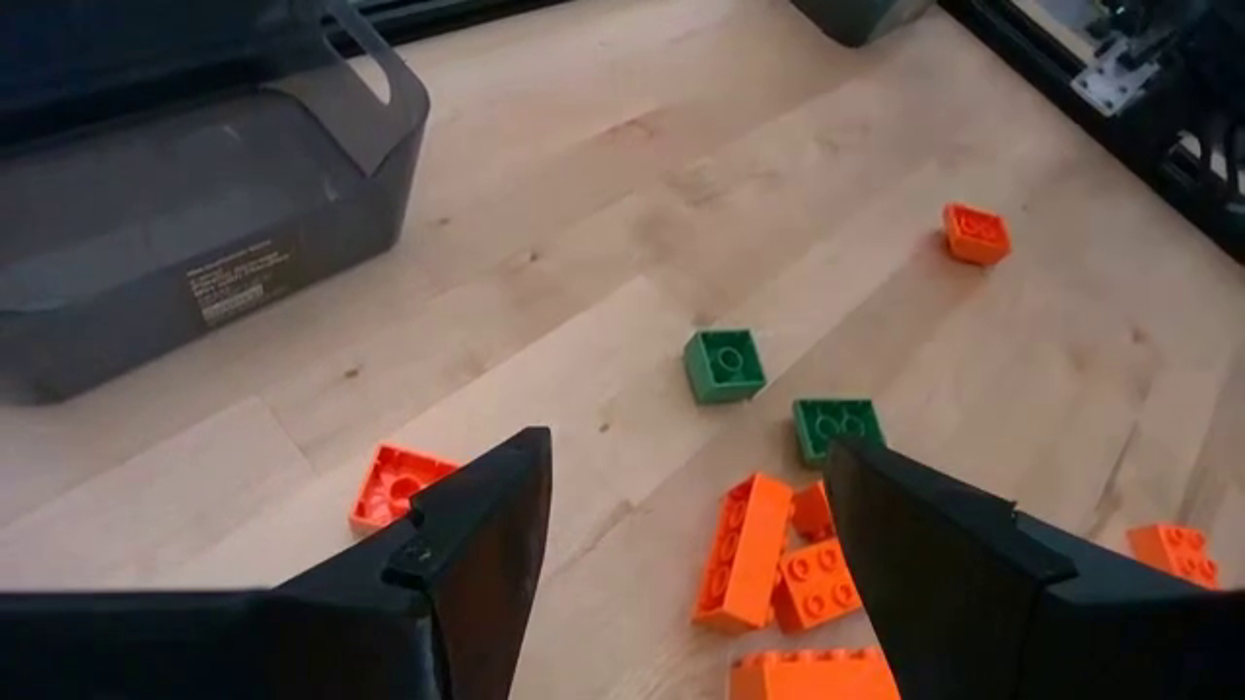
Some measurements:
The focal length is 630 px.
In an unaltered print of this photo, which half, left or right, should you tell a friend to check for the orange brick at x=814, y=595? right
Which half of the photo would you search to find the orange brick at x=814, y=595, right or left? right
